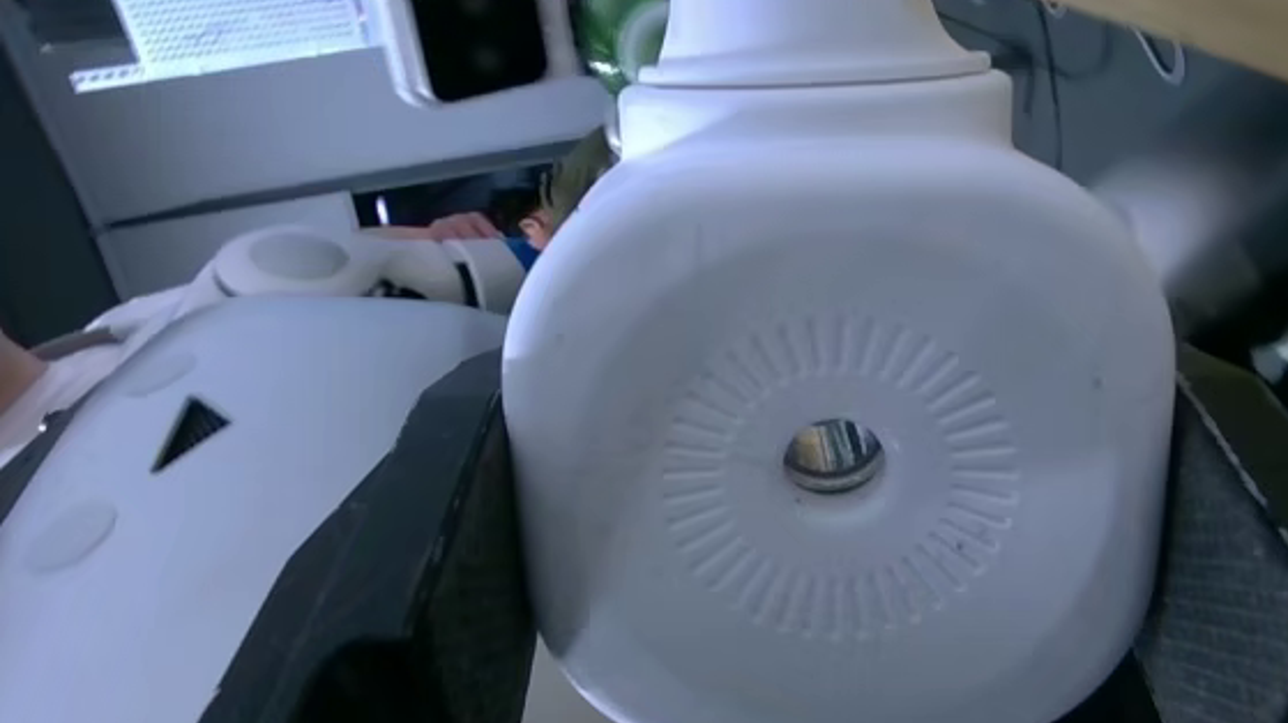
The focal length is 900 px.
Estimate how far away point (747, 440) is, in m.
0.076
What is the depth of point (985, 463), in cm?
7.6
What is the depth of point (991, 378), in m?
0.073
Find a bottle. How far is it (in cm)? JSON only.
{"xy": [837, 362], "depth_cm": 7.4}
